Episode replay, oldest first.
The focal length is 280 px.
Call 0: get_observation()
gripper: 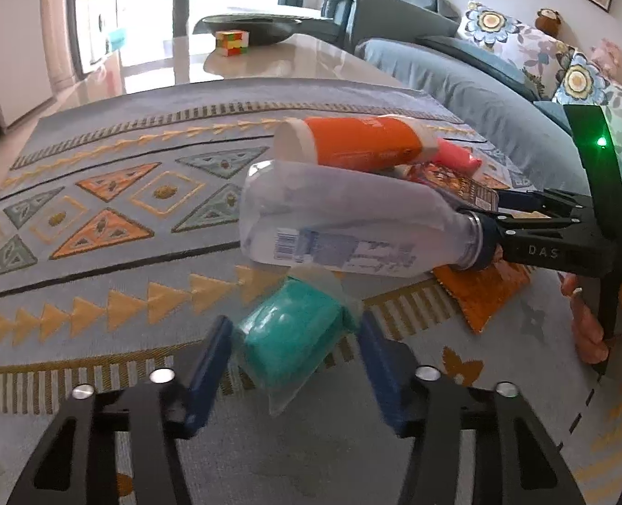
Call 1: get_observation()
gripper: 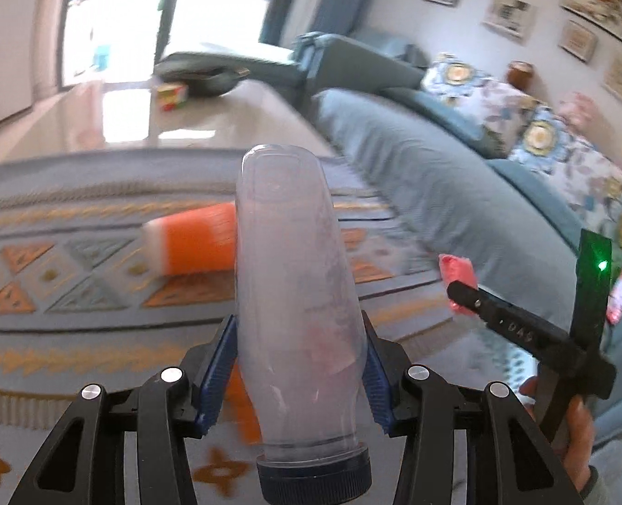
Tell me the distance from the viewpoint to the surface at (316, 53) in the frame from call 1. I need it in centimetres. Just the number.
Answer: 112.3
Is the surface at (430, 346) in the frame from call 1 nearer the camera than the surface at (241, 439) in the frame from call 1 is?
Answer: no
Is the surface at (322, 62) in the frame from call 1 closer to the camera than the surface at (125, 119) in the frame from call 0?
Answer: no
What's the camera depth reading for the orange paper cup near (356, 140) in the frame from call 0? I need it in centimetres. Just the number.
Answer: 18.7
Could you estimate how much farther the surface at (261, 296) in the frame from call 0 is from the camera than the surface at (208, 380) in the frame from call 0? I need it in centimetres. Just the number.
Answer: 7.6
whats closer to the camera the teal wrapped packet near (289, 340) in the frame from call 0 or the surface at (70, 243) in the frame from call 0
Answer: teal wrapped packet near (289, 340) in the frame from call 0
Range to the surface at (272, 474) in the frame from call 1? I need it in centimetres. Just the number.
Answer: 7.1
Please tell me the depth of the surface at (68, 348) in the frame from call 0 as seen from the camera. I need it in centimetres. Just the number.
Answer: 10.5
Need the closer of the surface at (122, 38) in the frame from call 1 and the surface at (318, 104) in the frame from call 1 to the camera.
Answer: surface at (318, 104) in the frame from call 1
